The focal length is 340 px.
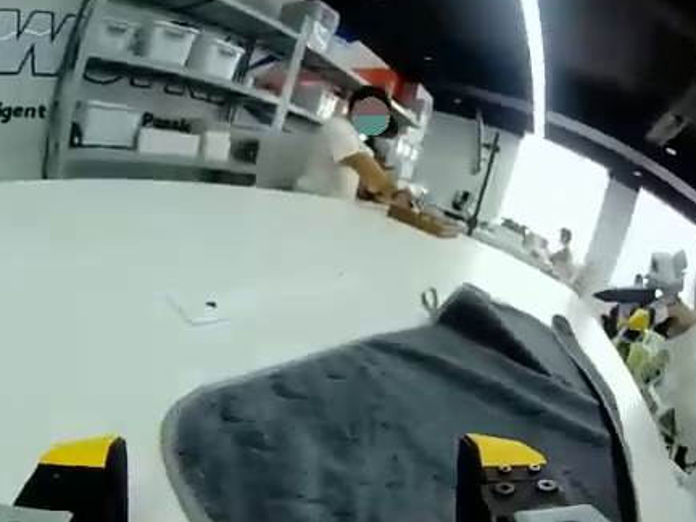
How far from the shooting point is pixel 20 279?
0.633 feet

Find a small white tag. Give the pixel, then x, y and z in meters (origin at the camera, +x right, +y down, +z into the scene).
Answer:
(200, 308), at (-0.123, 0.039, 0.266)

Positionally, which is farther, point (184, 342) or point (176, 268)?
point (176, 268)

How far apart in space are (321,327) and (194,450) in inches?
7.25

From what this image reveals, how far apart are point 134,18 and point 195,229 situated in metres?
2.322

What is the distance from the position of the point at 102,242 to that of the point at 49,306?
6.23 inches

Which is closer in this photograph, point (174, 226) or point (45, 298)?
point (45, 298)

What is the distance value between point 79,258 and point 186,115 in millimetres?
2581

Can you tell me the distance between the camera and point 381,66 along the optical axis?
4490 millimetres

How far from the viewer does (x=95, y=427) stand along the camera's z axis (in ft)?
0.391

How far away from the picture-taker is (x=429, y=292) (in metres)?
0.521

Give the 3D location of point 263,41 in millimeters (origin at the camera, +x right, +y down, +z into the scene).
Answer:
(-625, -1903, 2426)

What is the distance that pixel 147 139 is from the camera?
175.5 centimetres

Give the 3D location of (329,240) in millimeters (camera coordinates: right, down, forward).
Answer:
(-35, -38, 653)

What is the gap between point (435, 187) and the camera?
20.213 feet

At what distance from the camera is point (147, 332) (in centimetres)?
20.9

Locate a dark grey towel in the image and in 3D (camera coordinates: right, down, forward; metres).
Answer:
(411, 437), at (0.044, 0.108, 0.192)

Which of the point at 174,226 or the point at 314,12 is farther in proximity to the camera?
the point at 314,12

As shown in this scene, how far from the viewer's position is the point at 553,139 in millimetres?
4970

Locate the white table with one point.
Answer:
(8, 324)
